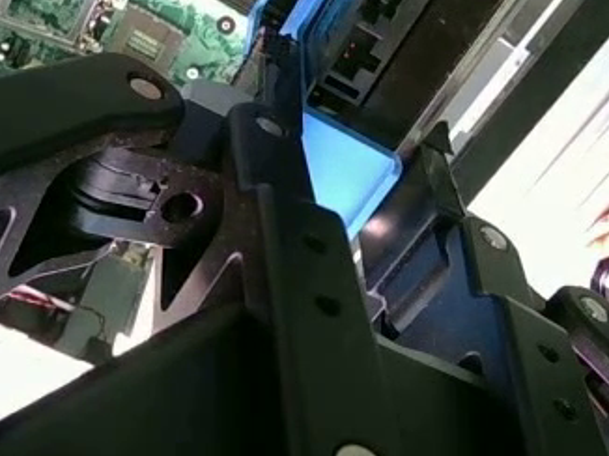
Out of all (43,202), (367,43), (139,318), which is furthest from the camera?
(139,318)

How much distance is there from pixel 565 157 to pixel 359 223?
41.2cm

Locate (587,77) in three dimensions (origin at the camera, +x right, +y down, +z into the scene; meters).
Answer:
(0.190, -0.102, 0.493)

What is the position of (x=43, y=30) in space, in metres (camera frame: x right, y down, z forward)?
(-0.161, -0.122, 0.445)

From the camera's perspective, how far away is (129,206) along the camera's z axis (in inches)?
4.30

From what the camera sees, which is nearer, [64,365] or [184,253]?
[184,253]

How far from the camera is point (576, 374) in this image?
0.096 metres

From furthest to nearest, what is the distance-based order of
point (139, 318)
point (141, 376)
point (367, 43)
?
1. point (139, 318)
2. point (367, 43)
3. point (141, 376)

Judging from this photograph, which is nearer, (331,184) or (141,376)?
(141,376)

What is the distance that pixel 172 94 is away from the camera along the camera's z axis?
4.38 inches

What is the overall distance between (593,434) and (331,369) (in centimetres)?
3.4

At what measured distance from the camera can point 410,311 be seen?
0.130 meters

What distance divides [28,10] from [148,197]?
1.283ft

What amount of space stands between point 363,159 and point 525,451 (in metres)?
0.079

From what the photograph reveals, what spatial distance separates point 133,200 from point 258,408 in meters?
0.045

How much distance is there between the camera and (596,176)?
53.4cm

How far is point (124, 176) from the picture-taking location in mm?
106

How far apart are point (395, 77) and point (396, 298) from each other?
0.151 feet

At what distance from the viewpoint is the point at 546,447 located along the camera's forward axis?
8.2 centimetres

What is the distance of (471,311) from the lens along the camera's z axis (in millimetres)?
111

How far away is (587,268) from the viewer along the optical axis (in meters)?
0.565

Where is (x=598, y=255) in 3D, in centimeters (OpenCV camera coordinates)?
(21.4, 1.9, 54.4)

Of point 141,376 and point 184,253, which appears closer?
point 141,376
